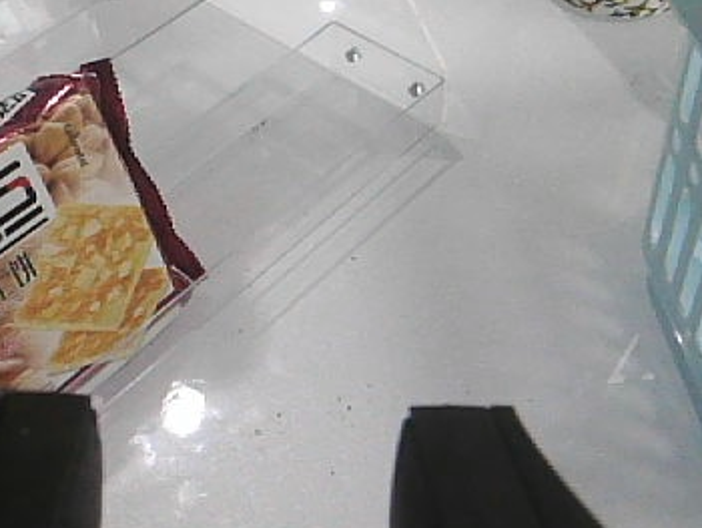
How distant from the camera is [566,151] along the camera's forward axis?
528 millimetres

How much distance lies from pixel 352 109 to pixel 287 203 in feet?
0.26

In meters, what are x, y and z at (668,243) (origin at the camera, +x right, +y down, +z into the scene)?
(0.134, -0.009, 0.435)

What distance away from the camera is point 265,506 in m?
0.40

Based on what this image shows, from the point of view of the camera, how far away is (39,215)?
0.36 m

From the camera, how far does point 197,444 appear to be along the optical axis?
415 millimetres

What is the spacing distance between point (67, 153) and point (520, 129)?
26.4cm

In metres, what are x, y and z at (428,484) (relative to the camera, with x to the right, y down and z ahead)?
(0.008, 0.022, 0.100)

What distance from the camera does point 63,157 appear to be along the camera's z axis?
0.37 m

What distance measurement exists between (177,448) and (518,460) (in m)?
0.33

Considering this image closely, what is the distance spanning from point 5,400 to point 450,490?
5.2cm

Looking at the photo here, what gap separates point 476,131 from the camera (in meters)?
0.54

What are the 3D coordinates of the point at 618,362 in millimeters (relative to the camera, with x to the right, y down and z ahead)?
(116, 43, 446)

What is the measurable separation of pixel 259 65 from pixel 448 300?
0.20 meters

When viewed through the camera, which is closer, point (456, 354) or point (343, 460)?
point (343, 460)

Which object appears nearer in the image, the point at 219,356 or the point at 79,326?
the point at 79,326

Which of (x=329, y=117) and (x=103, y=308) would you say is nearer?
(x=103, y=308)

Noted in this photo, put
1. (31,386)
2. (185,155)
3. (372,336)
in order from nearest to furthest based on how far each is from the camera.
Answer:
(31,386) < (372,336) < (185,155)

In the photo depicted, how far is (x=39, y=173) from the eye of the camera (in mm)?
360

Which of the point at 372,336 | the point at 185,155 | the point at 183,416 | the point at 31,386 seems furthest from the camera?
the point at 185,155

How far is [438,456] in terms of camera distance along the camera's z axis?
0.343 ft

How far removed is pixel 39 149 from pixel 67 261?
0.161ft

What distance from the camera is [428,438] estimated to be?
10.8cm
